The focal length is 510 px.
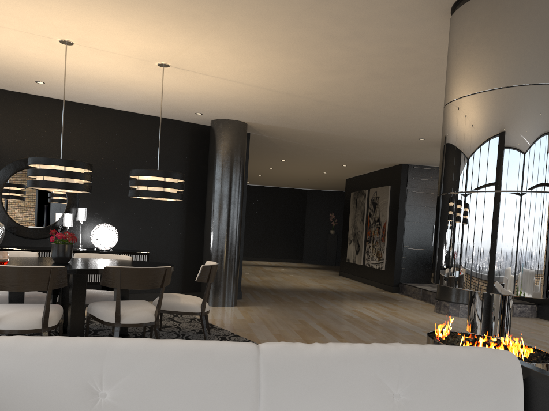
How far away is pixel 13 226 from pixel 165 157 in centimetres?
229

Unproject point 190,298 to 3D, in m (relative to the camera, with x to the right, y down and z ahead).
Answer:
(-0.85, 0.94, 5.12)

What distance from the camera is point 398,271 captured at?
35.2ft

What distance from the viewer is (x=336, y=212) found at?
1872 centimetres

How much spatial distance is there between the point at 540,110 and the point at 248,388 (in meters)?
2.30

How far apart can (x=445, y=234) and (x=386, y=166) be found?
8.32 meters

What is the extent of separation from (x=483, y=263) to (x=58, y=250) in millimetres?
3499

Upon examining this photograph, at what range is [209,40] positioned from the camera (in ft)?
14.4

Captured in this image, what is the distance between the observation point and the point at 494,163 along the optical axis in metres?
2.98

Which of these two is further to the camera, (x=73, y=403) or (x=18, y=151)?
(x=18, y=151)

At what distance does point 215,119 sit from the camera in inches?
297

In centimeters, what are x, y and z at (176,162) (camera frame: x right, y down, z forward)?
(-147, -65, 776)

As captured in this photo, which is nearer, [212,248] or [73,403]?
[73,403]

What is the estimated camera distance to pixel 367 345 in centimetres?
175

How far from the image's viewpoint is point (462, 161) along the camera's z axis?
125 inches

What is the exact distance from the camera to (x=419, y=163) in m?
10.7

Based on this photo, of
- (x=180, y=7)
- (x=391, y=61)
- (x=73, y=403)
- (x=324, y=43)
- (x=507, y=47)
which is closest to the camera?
(x=73, y=403)

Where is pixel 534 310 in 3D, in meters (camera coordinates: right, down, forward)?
(4.29, 1.74, 8.27)

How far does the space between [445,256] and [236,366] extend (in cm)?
204

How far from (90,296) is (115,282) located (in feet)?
3.25

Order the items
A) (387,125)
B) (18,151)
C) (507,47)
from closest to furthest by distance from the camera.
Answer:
(507,47), (18,151), (387,125)

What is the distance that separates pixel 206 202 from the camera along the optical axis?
7628 millimetres

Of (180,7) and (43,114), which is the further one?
(43,114)
